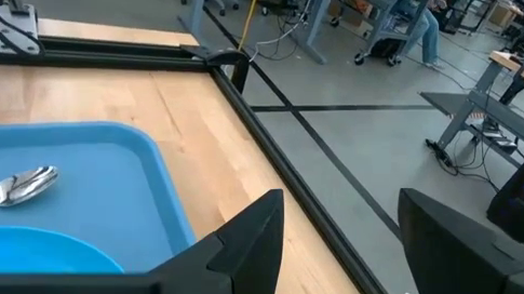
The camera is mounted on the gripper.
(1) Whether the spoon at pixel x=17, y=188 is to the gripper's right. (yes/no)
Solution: no
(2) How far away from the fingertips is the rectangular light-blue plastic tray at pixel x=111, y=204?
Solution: 36.2 cm
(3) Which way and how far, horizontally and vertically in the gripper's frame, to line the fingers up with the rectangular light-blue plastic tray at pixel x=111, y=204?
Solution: left by 22.7 cm, down by 14.5 cm
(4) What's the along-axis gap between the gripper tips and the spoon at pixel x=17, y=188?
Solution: 21.6 cm
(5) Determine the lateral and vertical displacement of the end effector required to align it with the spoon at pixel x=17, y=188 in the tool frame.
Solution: left by 30.4 cm, down by 11.2 cm
